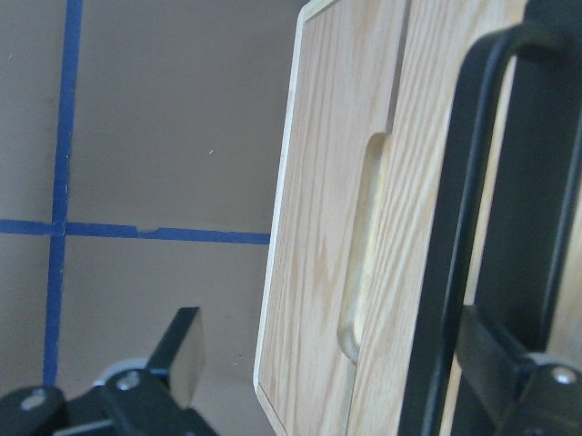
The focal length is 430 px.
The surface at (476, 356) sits 12.7cm from the camera.
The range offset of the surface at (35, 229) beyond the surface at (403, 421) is 17.1cm.
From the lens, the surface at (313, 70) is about 31.3cm away.
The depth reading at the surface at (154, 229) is 33.9cm.
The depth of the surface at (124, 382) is 9.8cm.
